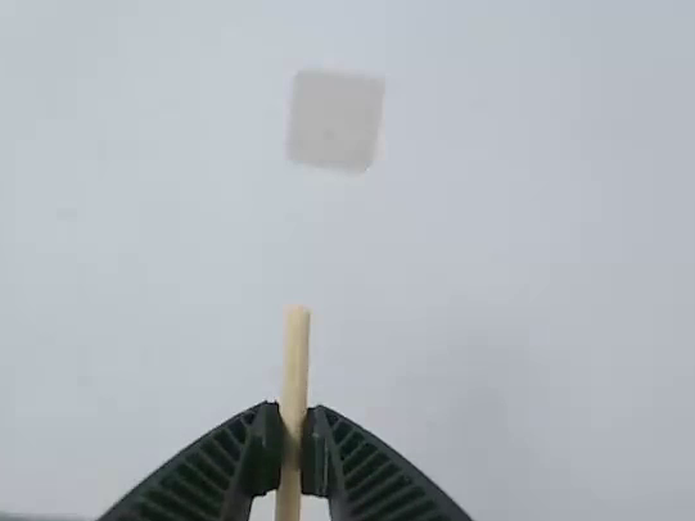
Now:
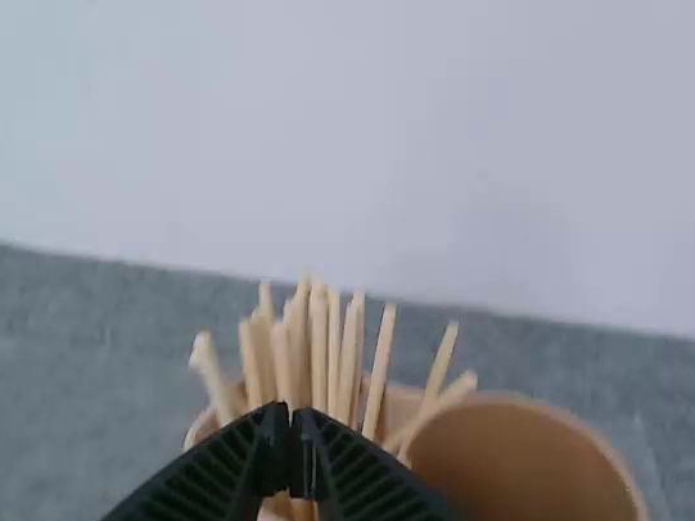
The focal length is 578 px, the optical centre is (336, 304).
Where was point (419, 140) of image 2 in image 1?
[372, 401]
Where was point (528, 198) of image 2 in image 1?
[474, 440]
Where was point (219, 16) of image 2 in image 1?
[196, 322]
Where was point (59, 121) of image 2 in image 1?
[56, 406]
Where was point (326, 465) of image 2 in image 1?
on the gripper
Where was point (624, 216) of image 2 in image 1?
[561, 450]
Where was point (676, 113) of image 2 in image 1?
[582, 369]
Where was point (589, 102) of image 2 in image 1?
[508, 365]
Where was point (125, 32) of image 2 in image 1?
[117, 338]
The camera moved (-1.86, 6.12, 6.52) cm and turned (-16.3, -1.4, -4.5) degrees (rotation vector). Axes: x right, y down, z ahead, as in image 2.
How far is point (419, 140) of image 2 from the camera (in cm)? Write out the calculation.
Match in image 1: (372, 401)
Lens distortion: small
Corrected for the turn = (372, 401) rotated by (16.3, 1.4, 4.5) degrees = (385, 239)
Shift in y = 239 − 140 = 99 px
Pixels from centre = 239 − 304 = -65 px
Depth = (focal length × move down − pixels from centre × move ahead) ÷ shift = (578 × 6.12 − (-65) × 6.52) ÷ 99 = (3537.36 − (-423.8)) ÷ 99 = 3961.16 ÷ 99 = 40.0 cm
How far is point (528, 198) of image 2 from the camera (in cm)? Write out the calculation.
Match in image 1: (474, 440)
Lens distortion: small
Corrected for the turn = (474, 440) rotated by (16.3, 1.4, 4.5) degrees = (481, 284)
Shift in y = 284 − 198 = 86 px
Pixels from centre = 284 − 304 = -20 px
Depth = (focal length × move down − pixels from centre × move ahead) ÷ shift = (578 × 6.12 − (-20) × 6.52) ÷ 86 = (3537.36 − (-130.4)) ÷ 86 = 3667.76 ÷ 86 = 42.6 cm
